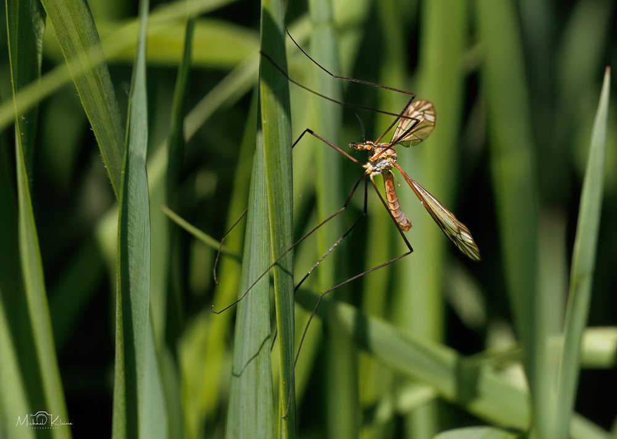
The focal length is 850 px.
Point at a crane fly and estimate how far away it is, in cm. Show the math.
Location: (374, 166)
Opposite edges: (285, 415), (411, 92)
Size in pixels = √((411 − 285)² + (415 − 92)²) = 347 px
Real size ≈ 6.3 cm
Depth = focal length × real size ÷ size in pixels = 850 × 6.3 ÷ 347 = 15.4 cm
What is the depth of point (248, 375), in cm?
11.8
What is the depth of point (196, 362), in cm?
17.0
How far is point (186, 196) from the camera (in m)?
0.194
